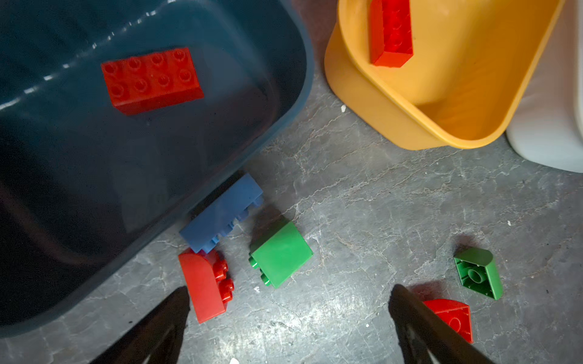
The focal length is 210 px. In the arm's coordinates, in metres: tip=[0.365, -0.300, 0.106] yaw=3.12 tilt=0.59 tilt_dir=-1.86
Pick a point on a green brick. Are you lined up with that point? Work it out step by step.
Green brick: pixel (281, 253)
Going straight down, the gripper lands at: (272, 261)
Offset right in the picture ≈ 0.006 m
Offset up in the picture ≈ 0.005 m
Picture right, in the arm's axes = (cos(yaw), sin(yaw)) = (cos(3.12), sin(3.12)) = (-1.000, 0.022)
Picture up, in the arm's axes = (-sin(yaw), cos(yaw)) = (-0.022, -1.000)
Move = offset right × picture right + offset up × picture up = 0.006 × (-1.000, 0.022) + 0.005 × (-0.022, -1.000) = (-0.006, -0.005) m
Target = tip + move = (0.365, -0.300) + (-0.006, -0.005) = (0.359, -0.305) m
Length of the move = √((-0.006)² + (-0.005)²) = 0.008 m
Lined up (within 0.02 m)? 0.008 < 0.02, so yes
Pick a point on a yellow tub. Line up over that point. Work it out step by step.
Yellow tub: pixel (378, 104)
Going straight down, the gripper lands at: (272, 261)
Offset right in the picture ≈ 0.084 m
Offset up in the picture ≈ 0.116 m
Picture right, in the arm's axes = (cos(yaw), sin(yaw)) = (cos(3.12), sin(3.12)) = (-1.000, 0.022)
Picture up, in the arm's axes = (-sin(yaw), cos(yaw)) = (-0.022, -1.000)
Move = offset right × picture right + offset up × picture up = 0.084 × (-1.000, 0.022) + 0.116 × (-0.022, -1.000) = (-0.087, -0.114) m
Target = tip + move = (0.365, -0.300) + (-0.087, -0.114) = (0.278, -0.414) m
Length of the move = √((-0.087)² + (-0.114)²) = 0.143 m
Already lined up (within 0.02 m)? 0.143 ≥ 0.02, so no
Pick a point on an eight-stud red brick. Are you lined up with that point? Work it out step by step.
Eight-stud red brick: pixel (151, 80)
Going straight down, the gripper lands at: (272, 261)
Offset right in the picture ≈ -0.094 m
Offset up in the picture ≈ 0.130 m
Picture right, in the arm's axes = (cos(yaw), sin(yaw)) = (cos(3.12), sin(3.12)) = (-1.000, 0.022)
Picture up, in the arm's axes = (-sin(yaw), cos(yaw)) = (-0.022, -1.000)
Move = offset right × picture right + offset up × picture up = -0.094 × (-1.000, 0.022) + 0.130 × (-0.022, -1.000) = (0.091, -0.132) m
Target = tip + move = (0.365, -0.300) + (0.091, -0.132) = (0.456, -0.432) m
Length of the move = √(0.091² + (-0.132)²) = 0.160 m
Lined up (within 0.02 m)? 0.160 ≥ 0.02, so no
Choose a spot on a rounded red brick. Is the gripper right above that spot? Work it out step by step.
Rounded red brick: pixel (205, 284)
Going straight down, the gripper lands at: (272, 261)
Offset right in the picture ≈ -0.049 m
Offset up in the picture ≈ -0.012 m
Picture right, in the arm's axes = (cos(yaw), sin(yaw)) = (cos(3.12), sin(3.12)) = (-1.000, 0.022)
Picture up, in the arm's axes = (-sin(yaw), cos(yaw)) = (-0.022, -1.000)
Move = offset right × picture right + offset up × picture up = -0.049 × (-1.000, 0.022) + (-0.012) × (-0.022, -1.000) = (0.049, 0.011) m
Target = tip + move = (0.365, -0.300) + (0.049, 0.011) = (0.414, -0.289) m
Length of the move = √(0.049² + 0.011²) = 0.050 m
Lined up (within 0.02 m)? 0.050 ≥ 0.02, so no
